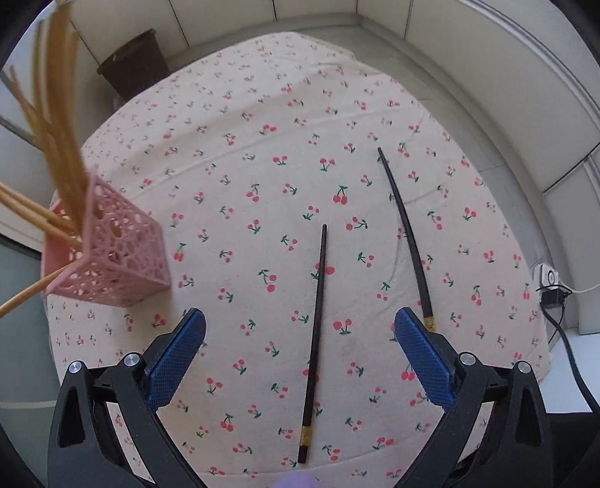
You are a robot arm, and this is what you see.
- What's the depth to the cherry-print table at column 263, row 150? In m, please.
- 0.213 metres
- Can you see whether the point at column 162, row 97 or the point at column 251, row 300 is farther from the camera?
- the point at column 162, row 97
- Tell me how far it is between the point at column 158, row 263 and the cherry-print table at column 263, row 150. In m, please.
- 0.143 metres
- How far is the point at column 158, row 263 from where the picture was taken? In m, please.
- 0.174 metres
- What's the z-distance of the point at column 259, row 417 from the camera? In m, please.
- 0.143 metres
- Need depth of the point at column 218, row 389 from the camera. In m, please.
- 0.152 metres
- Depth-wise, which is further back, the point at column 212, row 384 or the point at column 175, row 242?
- the point at column 175, row 242
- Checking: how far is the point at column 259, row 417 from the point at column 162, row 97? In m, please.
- 0.423 metres
